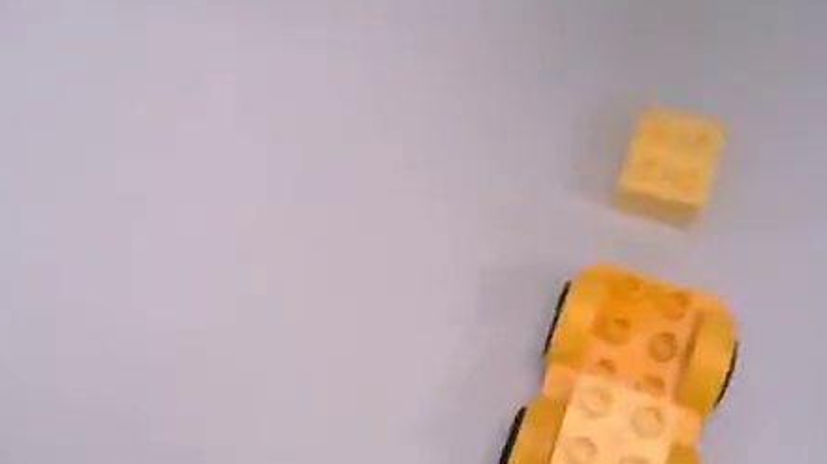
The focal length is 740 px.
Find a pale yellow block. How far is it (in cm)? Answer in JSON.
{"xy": [664, 185], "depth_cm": 27.2}
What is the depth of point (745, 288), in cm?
27.3
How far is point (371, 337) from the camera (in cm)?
28.1
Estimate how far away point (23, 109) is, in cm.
34.8
